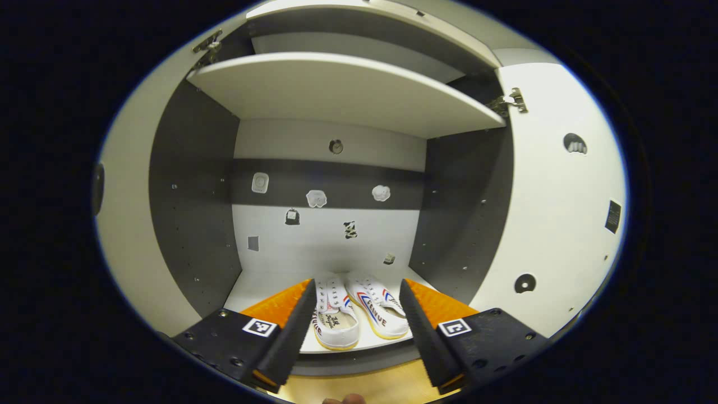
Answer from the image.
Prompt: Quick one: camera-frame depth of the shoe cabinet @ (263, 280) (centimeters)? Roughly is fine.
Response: From the lens, the shoe cabinet @ (263, 280) is about 36 centimeters away.

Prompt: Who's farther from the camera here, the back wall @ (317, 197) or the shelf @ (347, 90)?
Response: Of the back wall @ (317, 197) and the shelf @ (347, 90), the one farther from the camera is the back wall.

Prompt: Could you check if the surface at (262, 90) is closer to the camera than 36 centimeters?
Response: Yes

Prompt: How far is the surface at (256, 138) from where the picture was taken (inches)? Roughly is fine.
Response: The depth of the surface at (256, 138) is 13 inches.

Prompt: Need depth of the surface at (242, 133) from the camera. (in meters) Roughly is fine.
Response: From the viewpoint of this photo, the surface at (242, 133) is 0.32 meters away.

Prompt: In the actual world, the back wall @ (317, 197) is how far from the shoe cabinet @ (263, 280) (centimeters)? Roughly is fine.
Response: The distance from the back wall @ (317, 197) to the shoe cabinet @ (263, 280) is 27 centimeters.

